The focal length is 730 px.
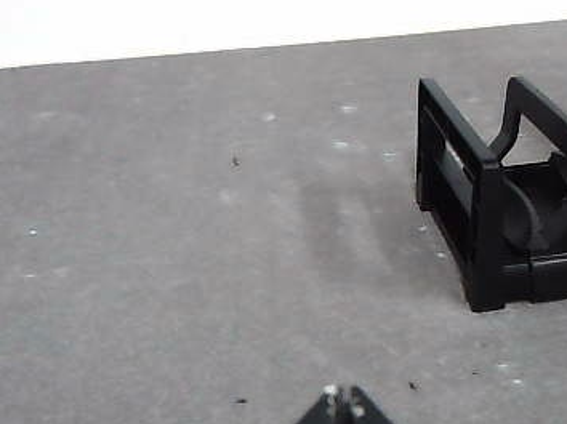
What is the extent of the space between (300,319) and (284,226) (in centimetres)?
9.4

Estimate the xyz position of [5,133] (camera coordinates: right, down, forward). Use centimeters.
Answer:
(-21.9, -6.1, 60.7)

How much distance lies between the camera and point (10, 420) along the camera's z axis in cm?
31.1

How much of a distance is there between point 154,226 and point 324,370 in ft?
0.57

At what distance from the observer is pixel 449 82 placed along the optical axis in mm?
639

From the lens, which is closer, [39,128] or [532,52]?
[39,128]

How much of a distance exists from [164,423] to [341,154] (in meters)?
0.27

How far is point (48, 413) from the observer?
1.023 feet

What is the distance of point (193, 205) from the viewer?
1.548 feet

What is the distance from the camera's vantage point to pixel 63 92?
688 mm

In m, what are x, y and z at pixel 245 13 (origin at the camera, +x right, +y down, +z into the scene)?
(-0.037, -0.202, 0.767)

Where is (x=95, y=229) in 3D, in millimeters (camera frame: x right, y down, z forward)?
(-114, 11, 453)

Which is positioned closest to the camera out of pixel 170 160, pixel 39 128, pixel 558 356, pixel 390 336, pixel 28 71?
pixel 558 356

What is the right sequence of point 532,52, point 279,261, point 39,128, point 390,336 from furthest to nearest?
point 532,52 > point 39,128 > point 279,261 > point 390,336

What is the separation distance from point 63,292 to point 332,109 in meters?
0.29

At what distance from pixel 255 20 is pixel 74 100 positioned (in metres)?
0.21

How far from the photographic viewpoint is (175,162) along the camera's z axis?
0.53 meters

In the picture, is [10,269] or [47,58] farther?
[47,58]

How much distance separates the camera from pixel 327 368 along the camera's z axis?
320 millimetres

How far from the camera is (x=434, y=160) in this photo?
0.42 meters

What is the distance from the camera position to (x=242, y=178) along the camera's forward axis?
1.641 ft

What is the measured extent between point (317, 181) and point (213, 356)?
0.18m

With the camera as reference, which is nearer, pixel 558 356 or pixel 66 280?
pixel 558 356
